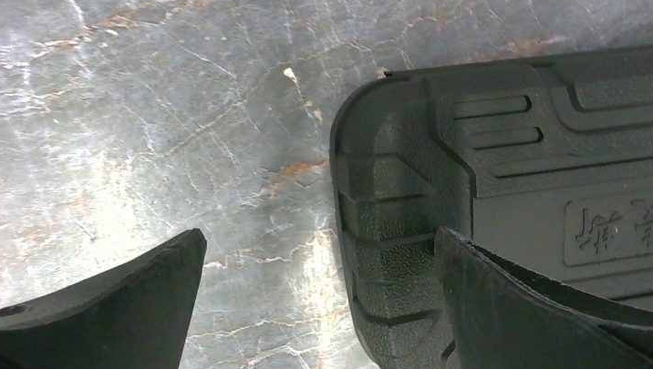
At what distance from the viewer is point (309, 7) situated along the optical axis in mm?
193

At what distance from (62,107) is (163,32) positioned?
61mm

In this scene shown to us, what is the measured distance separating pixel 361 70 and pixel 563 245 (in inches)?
4.78

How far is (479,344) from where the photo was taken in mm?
107

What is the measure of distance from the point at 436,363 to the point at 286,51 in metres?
0.158

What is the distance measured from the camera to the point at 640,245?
0.542 ft

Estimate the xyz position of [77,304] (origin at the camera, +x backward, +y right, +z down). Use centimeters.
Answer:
(-7.7, -5.0, 2.4)

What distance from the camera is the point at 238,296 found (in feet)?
0.704

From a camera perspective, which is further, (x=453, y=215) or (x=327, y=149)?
(x=327, y=149)

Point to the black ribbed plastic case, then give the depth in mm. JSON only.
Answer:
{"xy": [520, 173], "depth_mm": 152}

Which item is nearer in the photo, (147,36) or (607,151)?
(607,151)

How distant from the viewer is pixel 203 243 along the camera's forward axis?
0.152 m

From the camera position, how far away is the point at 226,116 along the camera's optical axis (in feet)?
0.647

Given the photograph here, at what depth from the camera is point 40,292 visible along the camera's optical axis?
0.659 feet

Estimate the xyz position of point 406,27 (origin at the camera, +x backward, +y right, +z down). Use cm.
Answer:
(-20.0, 4.0, -7.9)

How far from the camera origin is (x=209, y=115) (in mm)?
196

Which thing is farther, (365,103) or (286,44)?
(286,44)

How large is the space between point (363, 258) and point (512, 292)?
0.066 m
